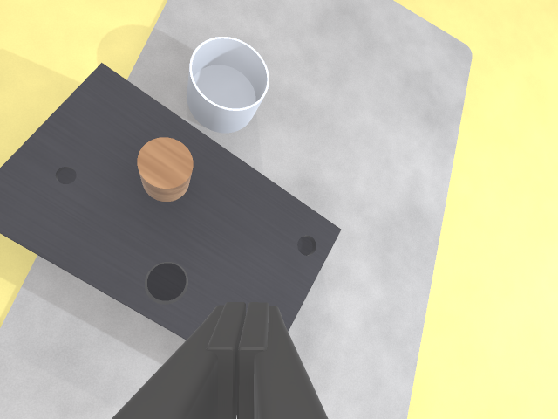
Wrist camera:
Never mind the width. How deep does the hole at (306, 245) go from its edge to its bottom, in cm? 0.5 cm.
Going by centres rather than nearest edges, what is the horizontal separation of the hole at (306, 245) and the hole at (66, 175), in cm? 13.6 cm.
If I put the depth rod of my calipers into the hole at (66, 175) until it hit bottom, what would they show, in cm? 0.3 cm.
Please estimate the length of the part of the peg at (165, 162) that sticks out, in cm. 3.1 cm.
